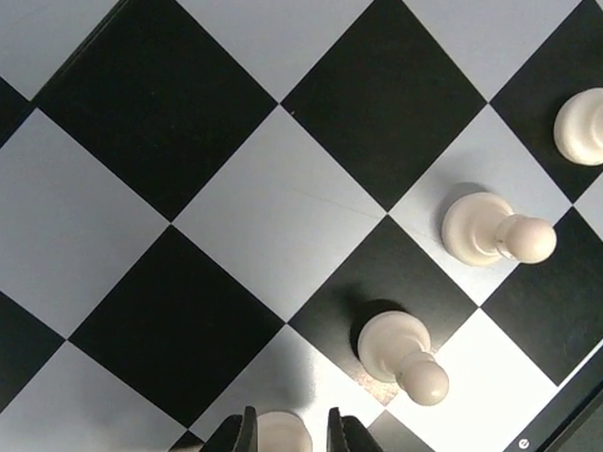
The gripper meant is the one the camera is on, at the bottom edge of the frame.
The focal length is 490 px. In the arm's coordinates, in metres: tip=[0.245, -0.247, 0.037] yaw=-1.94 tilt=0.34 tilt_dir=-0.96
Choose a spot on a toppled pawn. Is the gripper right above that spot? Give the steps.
Toppled pawn: at (482, 229)
Going straight down, the gripper lands at: (287, 423)
Gap right in the image ≈ 0.039 m
Gap up in the image ≈ 0.041 m
Image right, in the arm's axes = (cos(yaw), sin(yaw)) = (cos(-1.94), sin(-1.94)) = (-0.361, -0.933)
Image up, in the arm's axes = (-sin(yaw), cos(yaw)) = (0.933, -0.361)
Move = gap right × image right + gap up × image up = 0.039 × (-0.361, -0.933) + 0.041 × (0.933, -0.361) = (0.024, -0.051) m
Goal = tip + move = (0.245, -0.247) + (0.024, -0.051) = (0.269, -0.298) m
Length of the move = √(0.024² + (-0.051)²) = 0.056 m
Lined up (within 0.02 m)? 0.056 ≥ 0.02, so no
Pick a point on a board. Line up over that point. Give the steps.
Board: at (168, 177)
Going straight down, the gripper lands at: (287, 423)
Gap right in the image ≈ -0.023 m
Gap up in the image ≈ 0.050 m
Image right, in the arm's axes = (cos(yaw), sin(yaw)) = (cos(-1.94), sin(-1.94)) = (-0.361, -0.933)
Image up, in the arm's axes = (-sin(yaw), cos(yaw)) = (0.933, -0.361)
Move = gap right × image right + gap up × image up = -0.023 × (-0.361, -0.933) + 0.050 × (0.933, -0.361) = (0.055, 0.003) m
Goal = tip + move = (0.245, -0.247) + (0.055, 0.003) = (0.300, -0.244) m
Length of the move = √(0.055² + 0.003²) = 0.055 m
Lined up already (within 0.02 m)? 0.055 ≥ 0.02, so no
